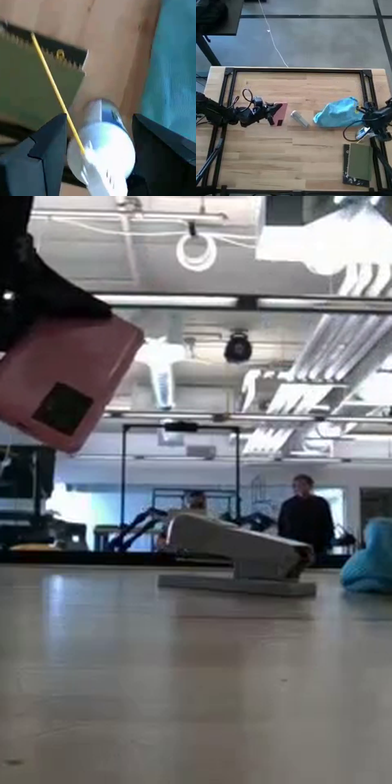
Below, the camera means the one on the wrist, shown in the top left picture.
Prompt: Check whether the dark olive-green book @ (24, 77) sits less than 100 mm away from the jaw tips.
Response: no

